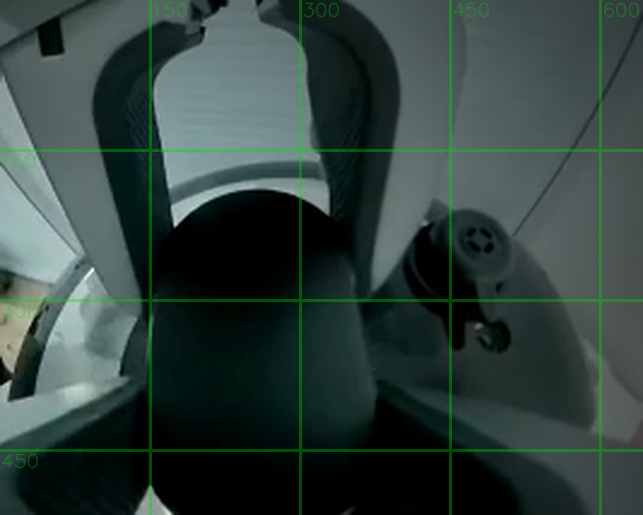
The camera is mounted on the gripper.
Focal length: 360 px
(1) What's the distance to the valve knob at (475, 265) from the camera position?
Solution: approximately 12.4 cm
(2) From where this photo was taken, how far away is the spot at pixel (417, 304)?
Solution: approximately 11.5 cm
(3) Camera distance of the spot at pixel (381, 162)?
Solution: approximately 8.7 cm
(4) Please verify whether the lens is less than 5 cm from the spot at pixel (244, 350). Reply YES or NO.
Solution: NO
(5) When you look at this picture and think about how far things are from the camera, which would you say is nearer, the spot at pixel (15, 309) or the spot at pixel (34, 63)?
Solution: the spot at pixel (34, 63)
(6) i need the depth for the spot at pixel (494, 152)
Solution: approximately 48.4 cm
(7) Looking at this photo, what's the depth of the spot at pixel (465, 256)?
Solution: approximately 11.8 cm
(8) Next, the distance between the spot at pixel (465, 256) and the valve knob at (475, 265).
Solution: approximately 0.9 cm
